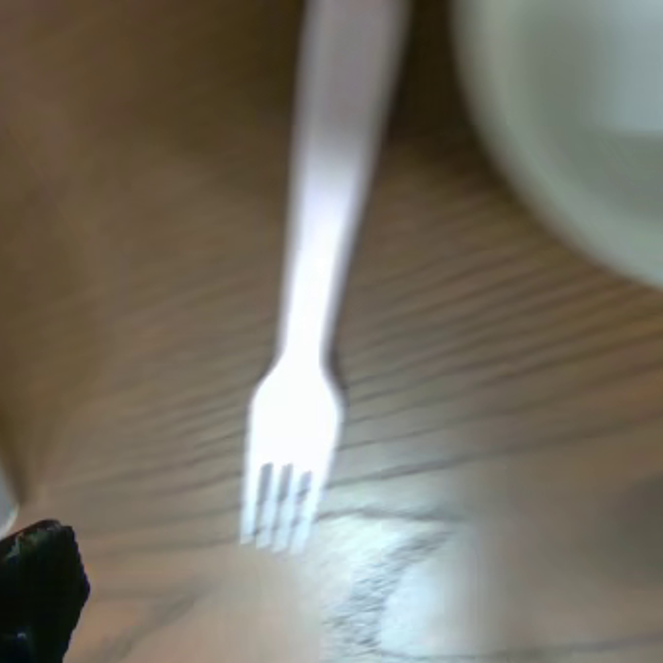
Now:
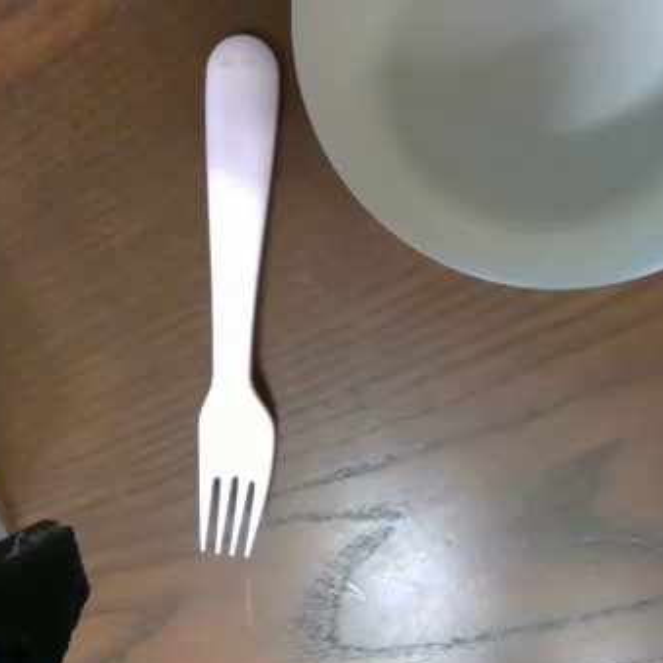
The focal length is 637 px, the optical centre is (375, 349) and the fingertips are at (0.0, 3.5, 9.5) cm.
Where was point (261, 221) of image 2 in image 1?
[358, 182]
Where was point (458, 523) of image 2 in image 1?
[524, 533]
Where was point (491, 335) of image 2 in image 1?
[589, 336]
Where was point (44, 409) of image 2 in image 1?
[73, 367]
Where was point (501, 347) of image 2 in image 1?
[598, 350]
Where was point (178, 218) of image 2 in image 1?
[249, 171]
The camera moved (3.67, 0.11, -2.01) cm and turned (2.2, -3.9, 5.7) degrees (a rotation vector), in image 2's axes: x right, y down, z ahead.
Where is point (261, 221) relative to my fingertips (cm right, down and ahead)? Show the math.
Same point in image 1: (358, 182)
Lens distortion: small
With the camera's turn undone = (358, 182) rotated by (-2.2, 3.9, -5.7) degrees = (386, 208)
Shift in x = 386 - 261 = 125 px
Pixels from centre = 386 - 375 = 11 px
Depth = (focal length · move right - pixels from centre · move ahead) / shift = (637 · 3.67 - 11 · (-2.01)) / 125 = (2337.79 - (-22.11)) / 125 = 2359.9 / 125 = 18.9 cm
Right of the camera = (x - centre x) · depth / focal length = (261 - 375) · 18.9 / 637 = -3.4 cm
Down from the camera = (y - centre y) · depth / focal length = (221 - 349) · 18.9 / 637 = -3.8 cm
From the fingertips = (right, down, depth) - fingertips = (-3.4, -3.8, 18.9) - (0.0, 3.5, 9.5) = (-3.4, -7.3, 9.4) cm
Would the fingertips close on that exact spot? no
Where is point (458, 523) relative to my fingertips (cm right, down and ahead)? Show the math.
Same point in image 1: (524, 533)
Lens distortion: small
With the camera's turn undone = (524, 533) rotated by (-2.2, 3.9, -5.7) degrees = (592, 545)
Shift in x = 592 - 458 = 134 px
Pixels from centre = 592 - 375 = 217 px
Depth = (focal length · move right - pixels from centre · move ahead) / shift = (637 · 3.67 - 217 · (-2.01)) / 134 = (2337.79 - (-436.17)) / 134 = 2773.96 / 134 = 20.7 cm
Right of the camera = (x - centre x) · depth / focal length = (458 - 375) · 20.7 / 637 = 2.7 cm
Down from the camera = (y - centre y) · depth / focal length = (523 - 349) · 20.7 / 637 = 5.7 cm
From the fingertips = (right, down, depth) - fingertips = (2.7, 5.7, 20.7) - (0.0, 3.5, 9.5) = (2.7, 2.2, 11.2) cm
Would the fingertips close on that exact spot? no
